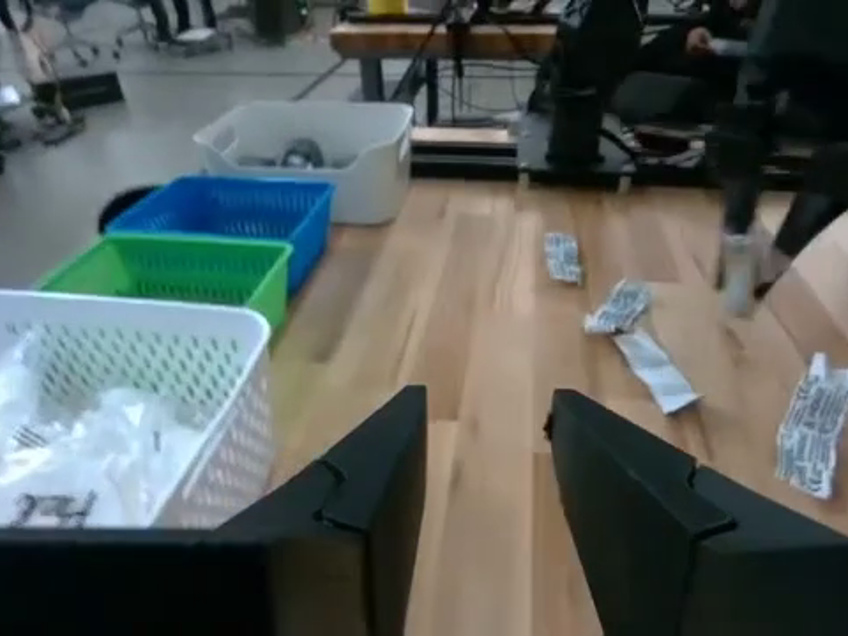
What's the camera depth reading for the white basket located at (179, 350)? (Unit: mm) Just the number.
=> 306
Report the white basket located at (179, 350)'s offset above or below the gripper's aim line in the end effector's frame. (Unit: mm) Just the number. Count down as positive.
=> 63
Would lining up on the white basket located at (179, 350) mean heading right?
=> No.
